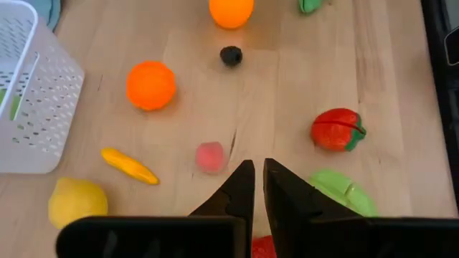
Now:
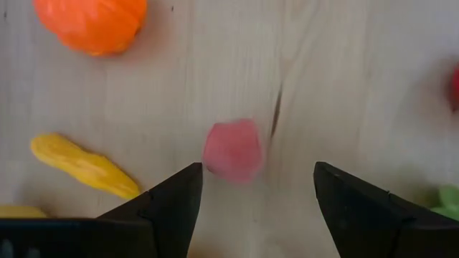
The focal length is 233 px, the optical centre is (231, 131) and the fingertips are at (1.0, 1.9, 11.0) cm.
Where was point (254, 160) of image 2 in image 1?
[220, 162]
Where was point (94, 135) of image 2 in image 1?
[135, 150]
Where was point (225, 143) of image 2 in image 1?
[206, 152]
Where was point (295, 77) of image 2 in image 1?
[242, 125]
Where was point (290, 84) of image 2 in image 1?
[240, 129]
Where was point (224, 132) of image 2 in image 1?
[205, 147]
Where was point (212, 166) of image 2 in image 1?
[199, 164]
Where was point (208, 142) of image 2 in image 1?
[197, 151]
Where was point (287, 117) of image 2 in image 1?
[238, 144]
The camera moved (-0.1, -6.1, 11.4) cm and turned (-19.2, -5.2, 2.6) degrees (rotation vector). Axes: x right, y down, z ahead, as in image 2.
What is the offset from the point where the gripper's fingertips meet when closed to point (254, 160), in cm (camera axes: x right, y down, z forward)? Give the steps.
In image 1: (220, 162)
Lens distortion: small
With the camera's turn undone = (220, 162) rotated by (19.2, 5.2, -2.6) degrees = (241, 83)
Shift in y = 83 - 160 = -77 px
Pixels from centre = 83 - 131 = -48 px
Depth = (focal length × move down - pixels from centre × move ahead) / shift = (233 × (-6.1) - (-48) × 11.4) / (-77) = (-1421.3 - (-547.2)) / (-77) = -874.1 / (-77) = 11.4 cm
Right of the camera = (x - centre x) × depth / focal length = (254 - 231) × 11.4 / 233 = 1.1 cm
Down from the camera = (y - centre y) × depth / focal length = (160 - 131) × 11.4 / 233 = 1.4 cm
Offset = (right, down, depth) - fingertips = (1.1, 1.4, 11.4) - (1.0, 1.9, 11.0) = (0.1, -0.5, 0.4) cm
Between the fingers? yes
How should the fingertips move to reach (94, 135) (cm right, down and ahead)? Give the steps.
In image 1: (135, 150)
Lens distortion: small
With the camera's turn undone = (135, 150) rotated by (19.2, 5.2, -2.6) degrees = (156, 75)
Shift in x = 156 - 94 = 62 px
Pixels from centre = 156 - 231 = -75 px
Depth = (focal length × move right - pixels from centre × move ahead) / shift = (233 × (-0.1) - (-75) × 11.4) / 62 = (-23.3 - (-855)) / 62 = 831.7 / 62 = 13.4 cm
Right of the camera = (x - centre x) × depth / focal length = (94 - 231) × 13.4 / 233 = -7.9 cm
Down from the camera = (y - centre y) × depth / focal length = (135 - 131) × 13.4 / 233 = 0.2 cm
Offset = (right, down, depth) - fingertips = (-7.9, 0.2, 13.4) - (1.0, 1.9, 11.0) = (-8.9, -1.7, 2.4) cm
Between the fingers? no
